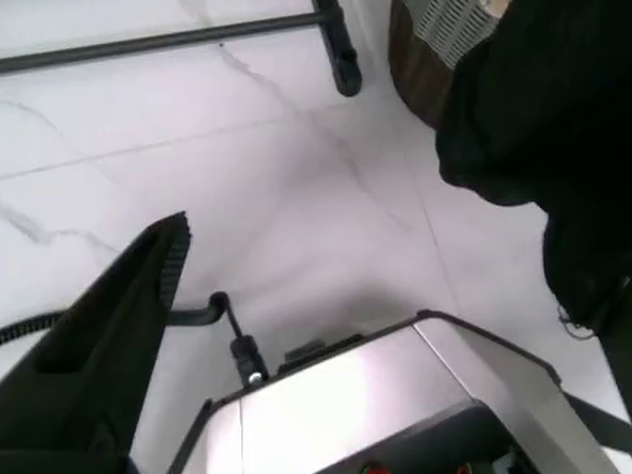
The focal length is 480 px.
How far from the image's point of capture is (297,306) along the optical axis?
0.706 metres

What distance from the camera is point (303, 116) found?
77.3 centimetres

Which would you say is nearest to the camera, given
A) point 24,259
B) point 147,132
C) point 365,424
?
point 365,424

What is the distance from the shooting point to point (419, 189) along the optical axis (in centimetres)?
77.8

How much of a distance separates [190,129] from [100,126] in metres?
0.130

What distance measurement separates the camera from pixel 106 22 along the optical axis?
0.751m

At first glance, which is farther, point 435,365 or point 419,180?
point 419,180

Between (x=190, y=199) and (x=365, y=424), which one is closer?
(x=365, y=424)

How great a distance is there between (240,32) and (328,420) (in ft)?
2.036

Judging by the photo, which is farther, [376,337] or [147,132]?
[147,132]

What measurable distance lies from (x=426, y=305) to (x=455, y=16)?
41.1 cm

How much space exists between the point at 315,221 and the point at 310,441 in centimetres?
37.2

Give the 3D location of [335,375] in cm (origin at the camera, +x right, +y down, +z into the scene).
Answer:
(2.0, 13.1, 44.9)

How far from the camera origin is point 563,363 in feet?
2.474

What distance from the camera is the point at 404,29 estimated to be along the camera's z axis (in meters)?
0.674

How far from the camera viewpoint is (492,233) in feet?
2.568

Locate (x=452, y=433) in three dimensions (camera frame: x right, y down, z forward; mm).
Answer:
(133, 190, 452)

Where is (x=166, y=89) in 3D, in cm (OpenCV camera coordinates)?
(-23.0, -22.8, 74.4)

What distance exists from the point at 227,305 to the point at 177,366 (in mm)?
176

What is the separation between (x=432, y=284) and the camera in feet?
2.455

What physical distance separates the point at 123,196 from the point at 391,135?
1.409 feet

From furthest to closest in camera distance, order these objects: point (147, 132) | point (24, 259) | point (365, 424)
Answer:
point (147, 132), point (24, 259), point (365, 424)

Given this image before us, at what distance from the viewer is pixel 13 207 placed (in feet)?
2.204
